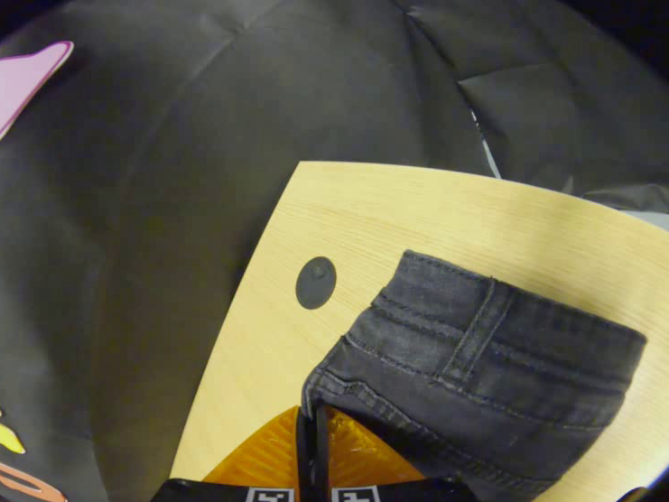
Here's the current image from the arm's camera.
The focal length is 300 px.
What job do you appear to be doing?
I seem to be gripping or handling a dark denim garment, perhaps to fold or move it.
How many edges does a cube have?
A cube has 12 edges.
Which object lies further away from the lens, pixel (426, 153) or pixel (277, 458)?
Pixel (426, 153).
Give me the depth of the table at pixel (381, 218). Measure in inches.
Around 10.4 in.
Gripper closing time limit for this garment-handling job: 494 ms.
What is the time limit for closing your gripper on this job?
The gripper closing time limit is 494 ms.
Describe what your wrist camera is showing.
An orange-fingered gripper is at the edge of a folded dark denim garment on a light wooden surface, with black sheeting around it and parts of colorful cutout shapes at the left.
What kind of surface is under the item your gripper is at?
A light wood-grain surface.
